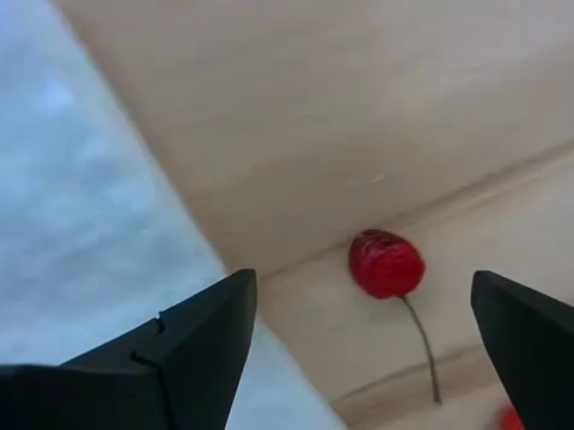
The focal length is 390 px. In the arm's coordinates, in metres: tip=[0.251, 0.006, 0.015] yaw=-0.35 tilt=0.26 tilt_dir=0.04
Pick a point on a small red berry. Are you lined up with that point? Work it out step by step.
Small red berry: at (386, 263)
Spot straight below the gripper: (360, 277)
Error right in the image ≈ 0.008 m
Error up in the image ≈ 0.005 m
Image right, in the arm's axes = (cos(yaw), sin(yaw)) = (cos(-0.35), sin(-0.35)) = (0.939, -0.343)
Image up, in the arm's axes = (-sin(yaw), cos(yaw)) = (0.343, 0.939)
Move = error right * image right + error up * image up = 0.008 * (0.939, -0.343) + 0.005 * (0.343, 0.939) = (0.009, 0.002) m
Target = tip + move = (0.251, 0.006) + (0.009, 0.002) = (0.260, 0.008) m
Length of the move = sqrt(0.009^2 + 0.002^2) = 0.009 m
Lined up (within 0.02 m)? 0.009 < 0.02, so yes
